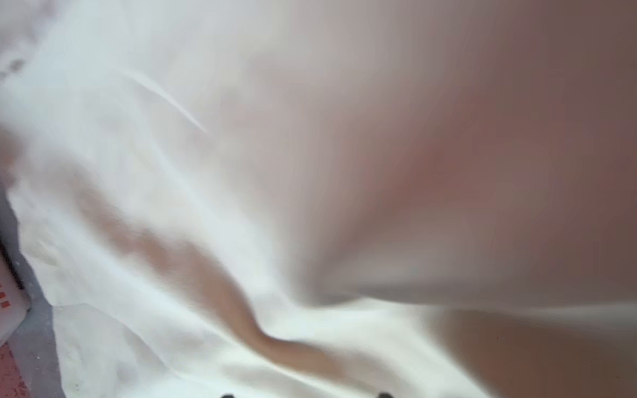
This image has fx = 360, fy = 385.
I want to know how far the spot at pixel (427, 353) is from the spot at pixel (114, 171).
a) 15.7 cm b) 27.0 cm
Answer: a
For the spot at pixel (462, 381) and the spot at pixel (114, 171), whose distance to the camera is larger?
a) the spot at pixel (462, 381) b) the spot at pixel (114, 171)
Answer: b
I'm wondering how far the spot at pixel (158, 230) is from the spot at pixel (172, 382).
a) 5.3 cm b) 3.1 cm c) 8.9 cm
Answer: c
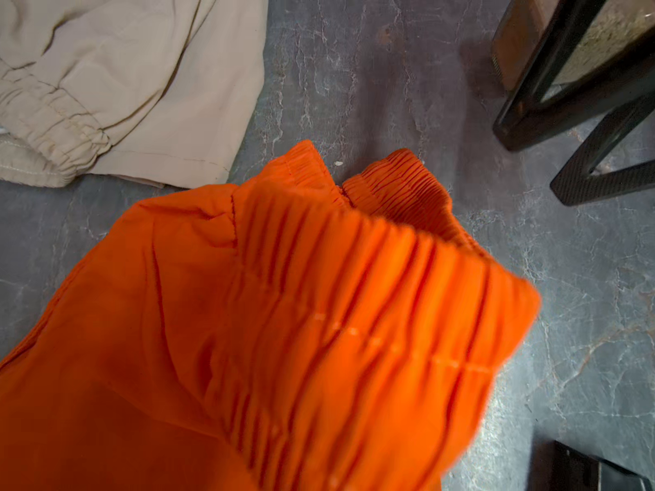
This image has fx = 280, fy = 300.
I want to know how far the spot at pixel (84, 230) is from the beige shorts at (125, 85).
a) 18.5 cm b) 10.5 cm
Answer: b
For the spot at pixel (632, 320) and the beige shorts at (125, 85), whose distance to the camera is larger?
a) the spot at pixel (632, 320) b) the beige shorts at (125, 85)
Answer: b
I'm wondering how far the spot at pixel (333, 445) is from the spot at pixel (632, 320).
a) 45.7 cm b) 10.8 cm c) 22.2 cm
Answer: c
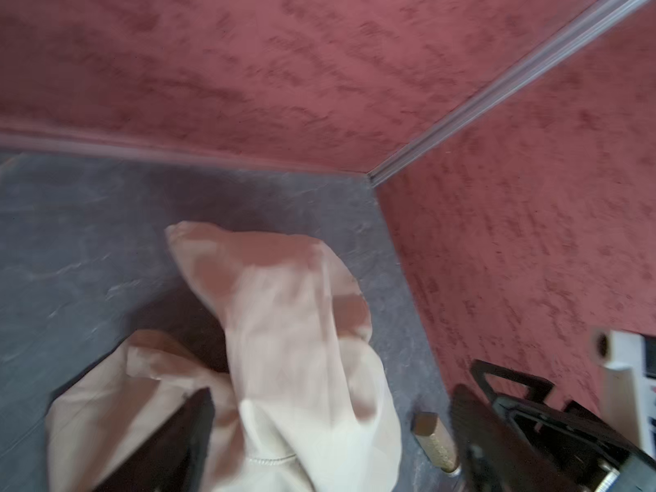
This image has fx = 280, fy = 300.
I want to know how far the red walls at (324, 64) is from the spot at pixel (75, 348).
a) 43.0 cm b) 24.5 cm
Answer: a
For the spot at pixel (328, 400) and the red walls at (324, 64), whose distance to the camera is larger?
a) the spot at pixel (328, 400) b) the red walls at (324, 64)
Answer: b
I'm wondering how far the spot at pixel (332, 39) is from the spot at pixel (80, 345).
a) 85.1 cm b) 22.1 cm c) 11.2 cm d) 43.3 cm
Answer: d
